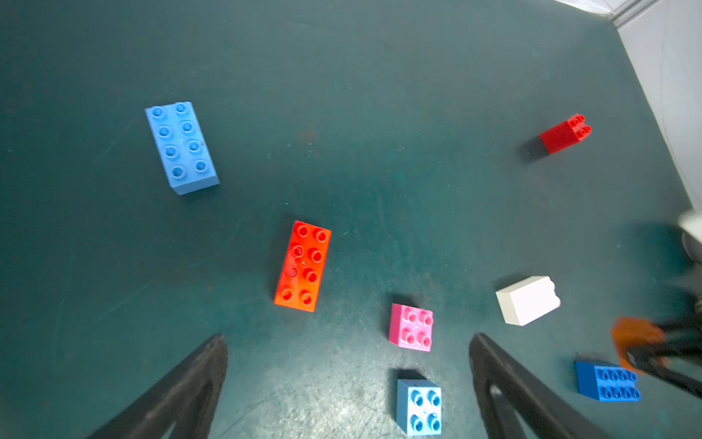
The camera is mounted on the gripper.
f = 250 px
Q: Someone meant to say 'the right one' of the blue brick at (184,153) and the pink square brick at (413,321), as the camera sees them, but said 'the left one' by mistake. Which did they intend, the pink square brick at (413,321) or the blue brick at (184,153)?
Options: the pink square brick | the blue brick
A: the pink square brick
Q: Fill the blank with right or left so the sentence is incorrect for the camera view: 'The gripper is not to the ___ of the blue brick at (184,153).'
Options: right | left
A: right
Q: Rotate this image 180 degrees: would the blue brick at (184,153) then appear higher than the pink square brick at (413,321)?
Options: yes | no
A: no
